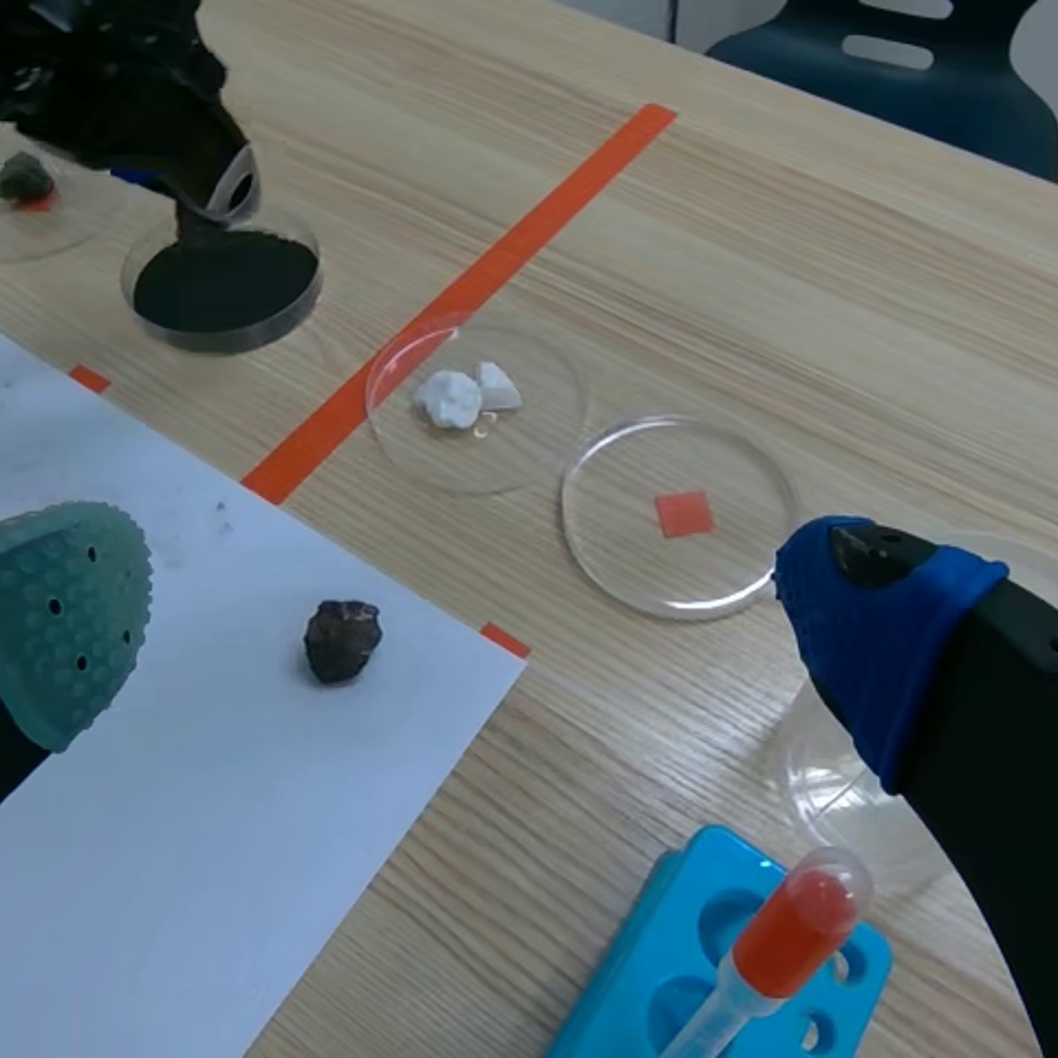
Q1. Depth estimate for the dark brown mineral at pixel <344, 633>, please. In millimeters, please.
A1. Its depth is about 289 millimeters.

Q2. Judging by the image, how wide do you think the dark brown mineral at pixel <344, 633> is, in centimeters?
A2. It's about 2.5 centimeters across.

